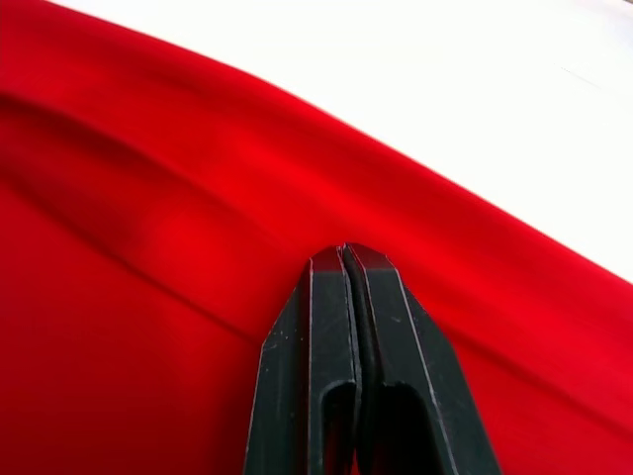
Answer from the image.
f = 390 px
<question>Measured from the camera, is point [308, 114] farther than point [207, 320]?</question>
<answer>Yes.</answer>
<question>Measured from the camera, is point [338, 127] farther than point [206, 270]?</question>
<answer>Yes.</answer>
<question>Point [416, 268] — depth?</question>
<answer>10.2 centimetres.</answer>
